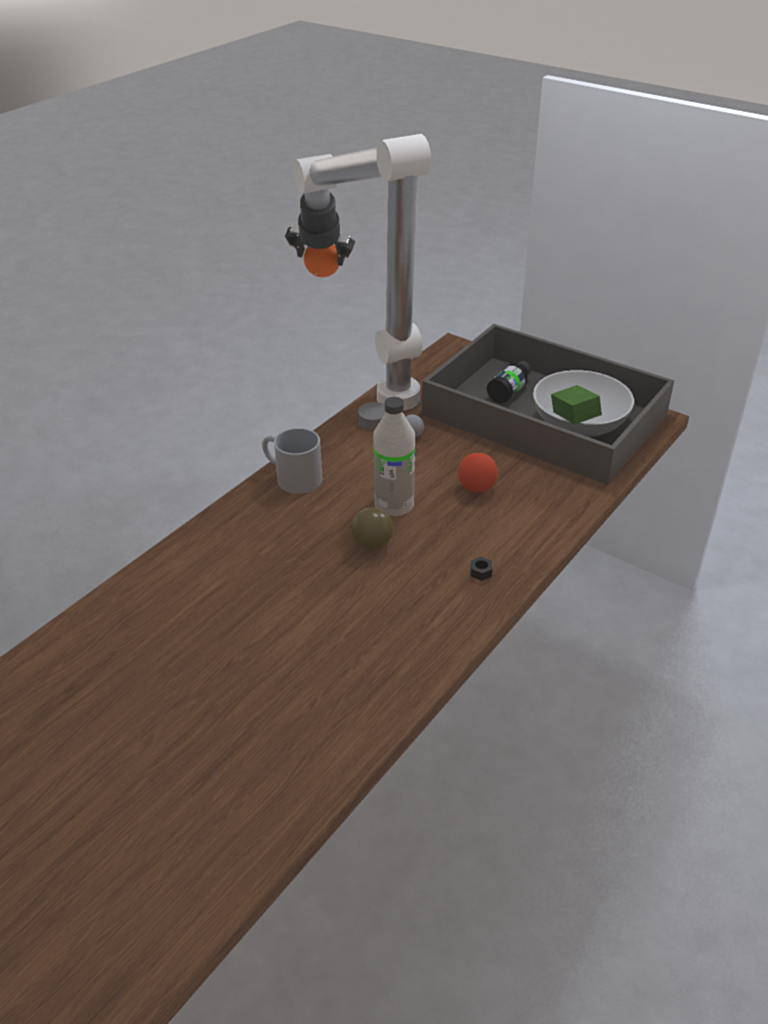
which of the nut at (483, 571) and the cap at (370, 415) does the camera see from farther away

The cap

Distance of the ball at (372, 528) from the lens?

Approx. 148 centimetres

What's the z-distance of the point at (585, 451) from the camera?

Approx. 164 centimetres

